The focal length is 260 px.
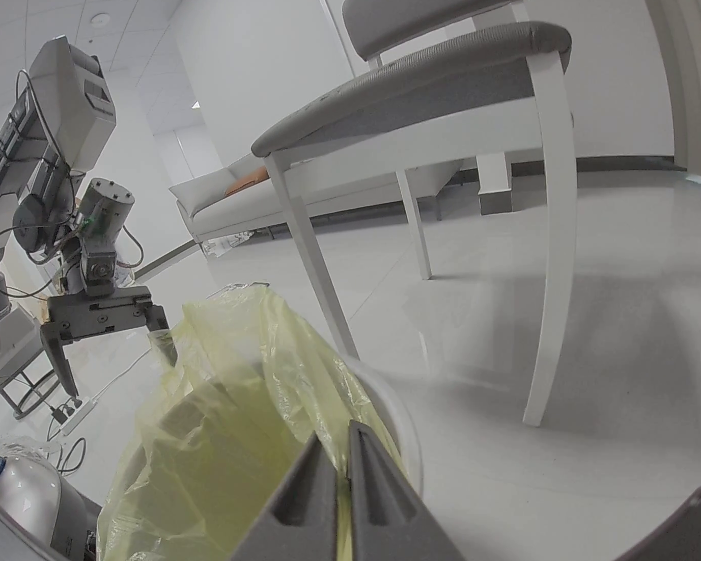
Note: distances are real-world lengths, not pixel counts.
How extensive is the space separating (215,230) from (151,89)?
3695mm

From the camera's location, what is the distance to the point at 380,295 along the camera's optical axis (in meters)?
0.748

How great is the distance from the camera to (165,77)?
10.271 ft

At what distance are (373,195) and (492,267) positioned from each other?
28.62 inches

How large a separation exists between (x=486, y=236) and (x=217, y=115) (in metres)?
2.902

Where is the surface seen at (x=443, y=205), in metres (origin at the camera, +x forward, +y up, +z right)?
(1.361, 0.409, 0.503)

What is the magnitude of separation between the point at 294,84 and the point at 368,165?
2194 millimetres

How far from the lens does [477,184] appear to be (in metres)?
1.560

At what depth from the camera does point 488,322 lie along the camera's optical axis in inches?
20.06

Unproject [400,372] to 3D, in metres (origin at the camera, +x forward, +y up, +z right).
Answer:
(0.472, -0.172, 0.095)

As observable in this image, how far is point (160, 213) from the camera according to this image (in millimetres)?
3441

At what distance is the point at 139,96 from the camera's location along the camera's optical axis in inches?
120.26

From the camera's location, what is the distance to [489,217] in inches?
39.79

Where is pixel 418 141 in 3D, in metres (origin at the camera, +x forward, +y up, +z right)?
(0.219, 0.125, 0.062)

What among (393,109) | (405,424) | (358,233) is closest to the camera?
(405,424)

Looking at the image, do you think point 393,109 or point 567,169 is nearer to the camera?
point 567,169

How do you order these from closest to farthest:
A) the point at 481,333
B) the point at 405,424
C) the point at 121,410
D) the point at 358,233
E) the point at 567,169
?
1. the point at 405,424
2. the point at 567,169
3. the point at 481,333
4. the point at 121,410
5. the point at 358,233

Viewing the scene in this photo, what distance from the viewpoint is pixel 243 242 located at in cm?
223.7

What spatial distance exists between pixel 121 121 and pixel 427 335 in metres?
5.009

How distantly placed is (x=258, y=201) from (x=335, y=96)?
62.87 inches

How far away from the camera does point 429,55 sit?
0.151 metres

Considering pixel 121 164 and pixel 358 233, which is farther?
pixel 121 164

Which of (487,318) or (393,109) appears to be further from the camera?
(487,318)
